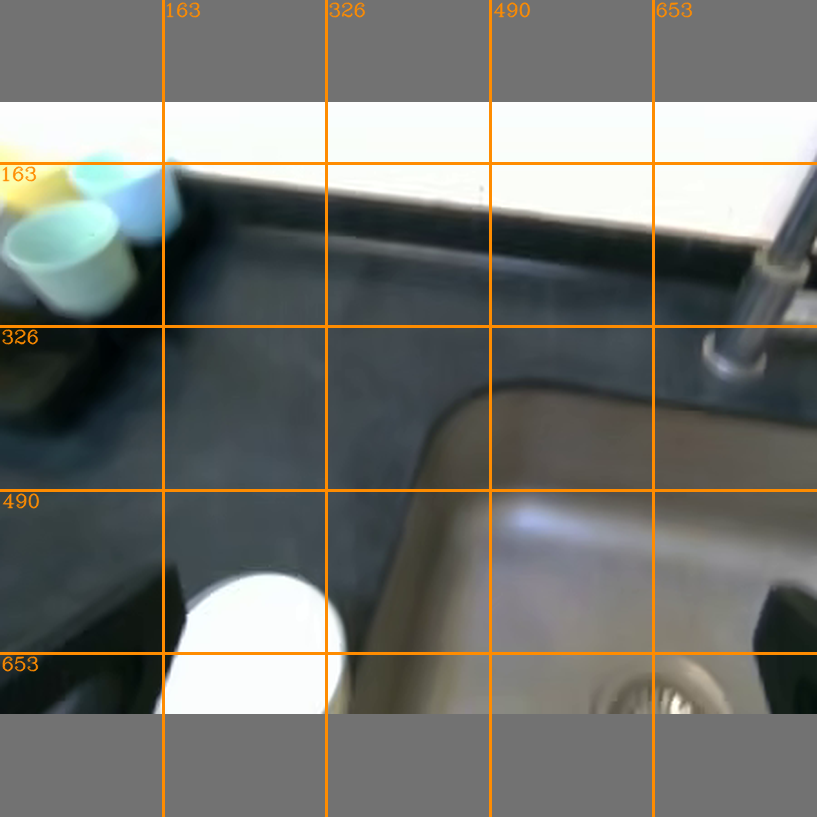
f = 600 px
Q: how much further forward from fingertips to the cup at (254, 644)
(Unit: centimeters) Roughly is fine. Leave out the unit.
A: 9
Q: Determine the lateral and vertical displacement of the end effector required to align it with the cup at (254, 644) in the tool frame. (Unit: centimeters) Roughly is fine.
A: left 9, down 13
